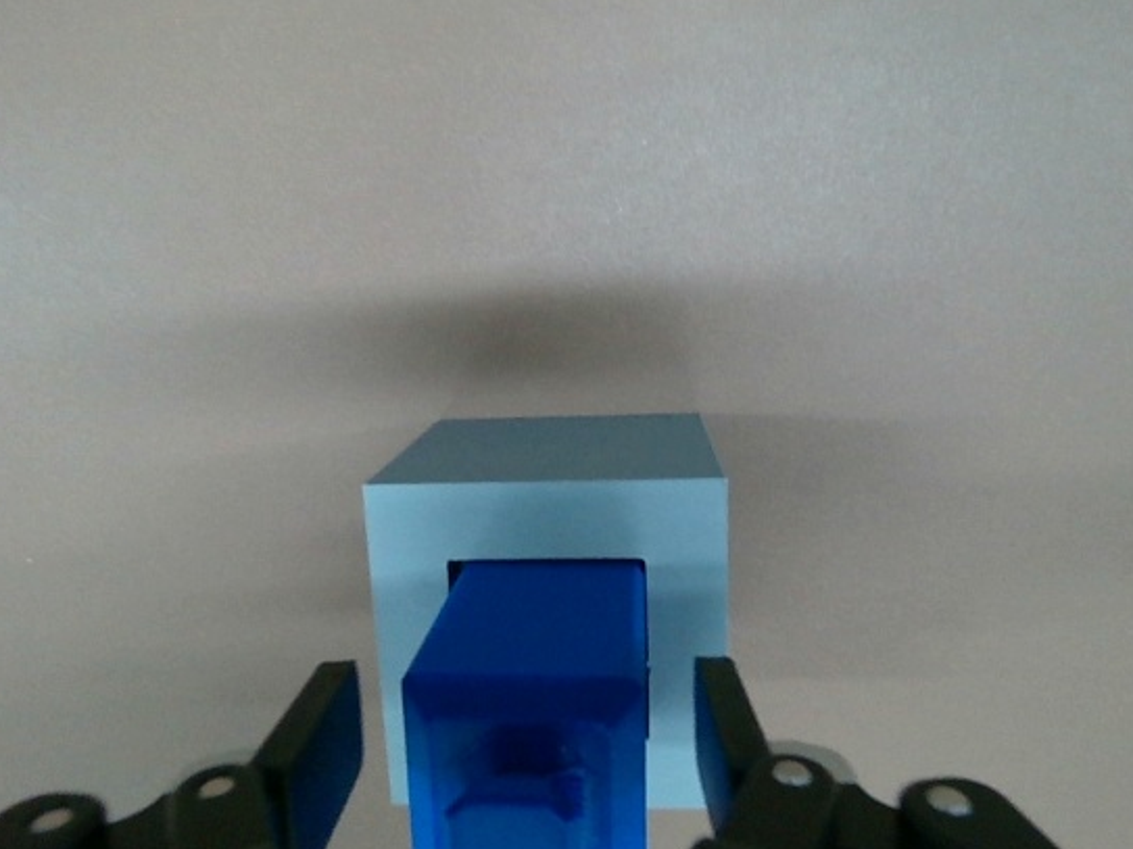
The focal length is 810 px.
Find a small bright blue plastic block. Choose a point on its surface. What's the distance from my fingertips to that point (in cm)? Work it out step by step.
Where the fingertips would meet: at (532, 671), depth ~ 15.5 cm
Small bright blue plastic block: at (524, 685), depth ~ 14.4 cm
Ahead = object depth - fingertip depth = 14.4 - 15.5 = -1.1 cm
Right of the fingertips ~ -0.1 cm
Down from the fingertips ~ -0.1 cm
Distance = sqrt(ahead**2 + right**2 + down**2) = sqrt((-1.1)**2 + (-0.1)**2 + (-0.1)**2) = 1.1 cm
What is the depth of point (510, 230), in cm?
26.4
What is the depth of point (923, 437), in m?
0.27
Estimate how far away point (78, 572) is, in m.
0.30
